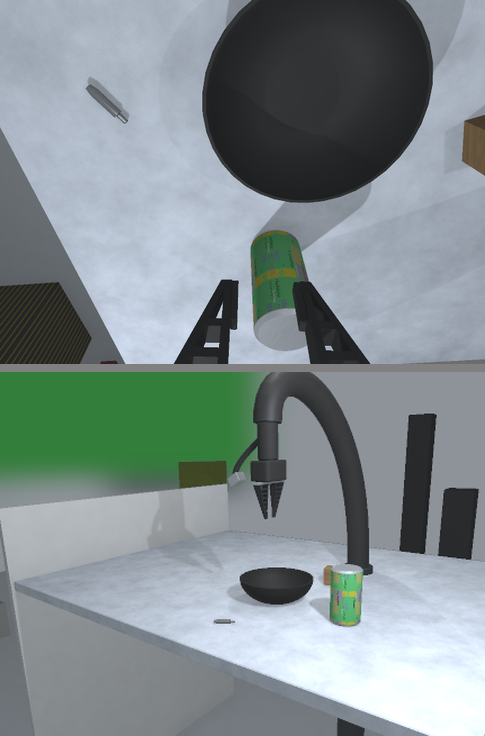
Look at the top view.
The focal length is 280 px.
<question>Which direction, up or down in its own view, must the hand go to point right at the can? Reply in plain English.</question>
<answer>To face the can head-on, the arm should shift in its camera frame down.</answer>
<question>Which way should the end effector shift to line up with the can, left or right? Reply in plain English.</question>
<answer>For alignment with the can, the direction of travel is right.</answer>
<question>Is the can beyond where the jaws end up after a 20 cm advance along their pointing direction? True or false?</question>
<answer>false</answer>
